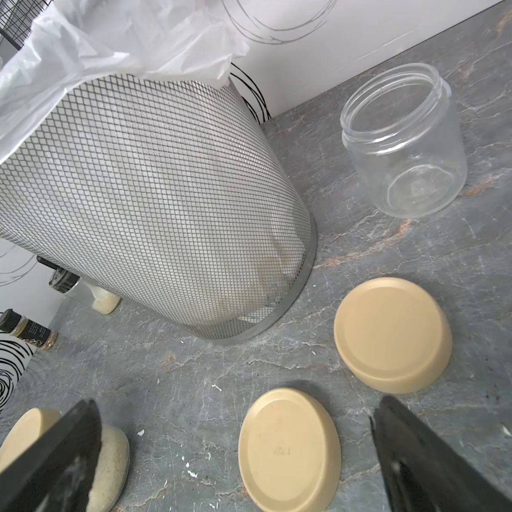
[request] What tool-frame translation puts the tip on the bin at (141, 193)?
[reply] 7.0 centimeters to the left, 1.9 centimeters up, 14.1 centimeters forward
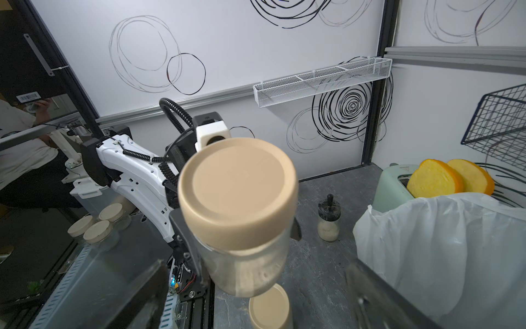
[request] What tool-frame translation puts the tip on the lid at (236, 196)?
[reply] 1.4 centimeters to the left, 2.2 centimeters up, 2.8 centimeters forward
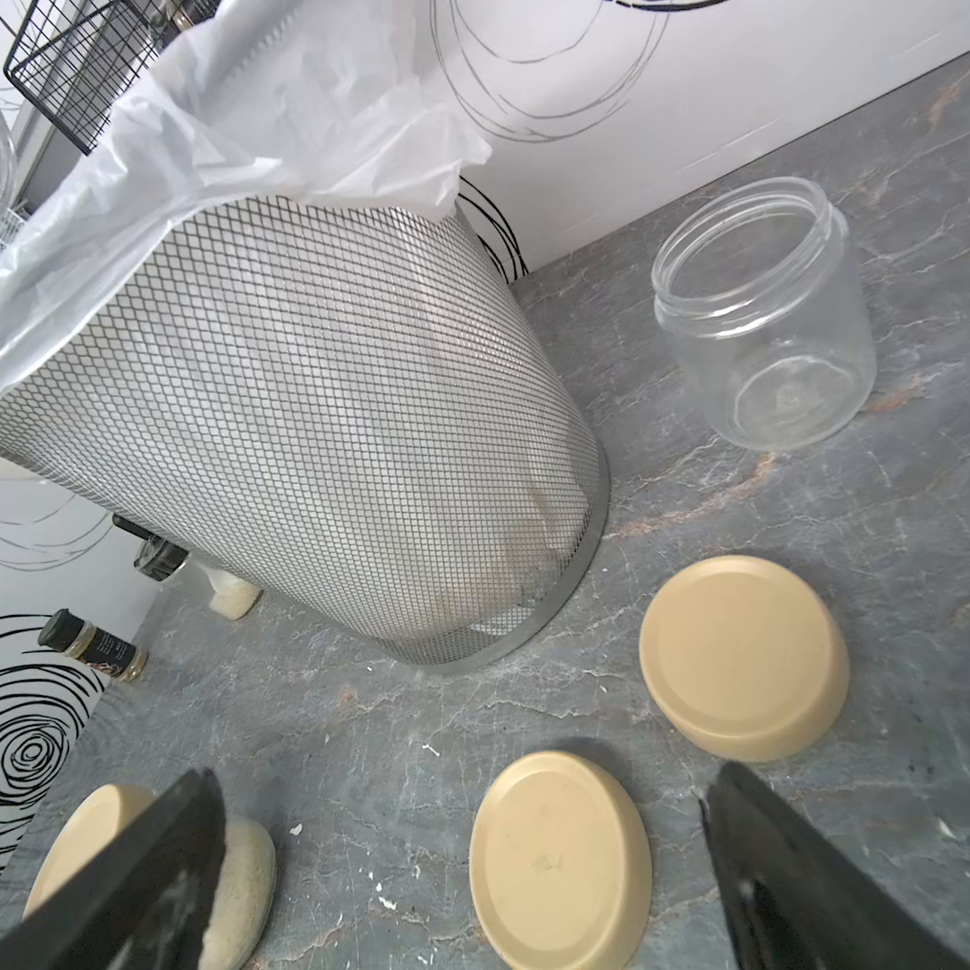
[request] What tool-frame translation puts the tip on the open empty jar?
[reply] 12.9 centimeters to the right, 3.5 centimeters up, 17.8 centimeters forward
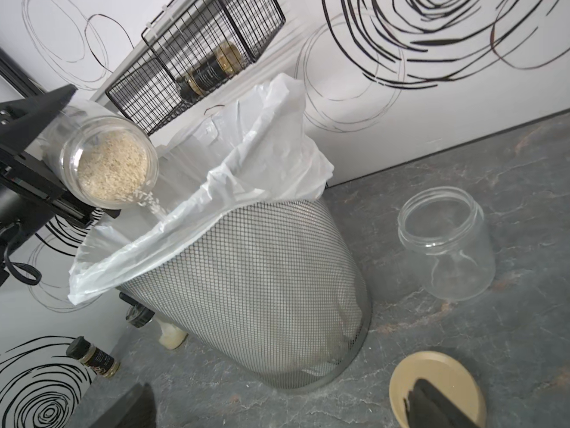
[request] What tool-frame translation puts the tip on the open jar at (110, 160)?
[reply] 16.8 centimeters to the left, 1.9 centimeters up, 21.3 centimeters forward
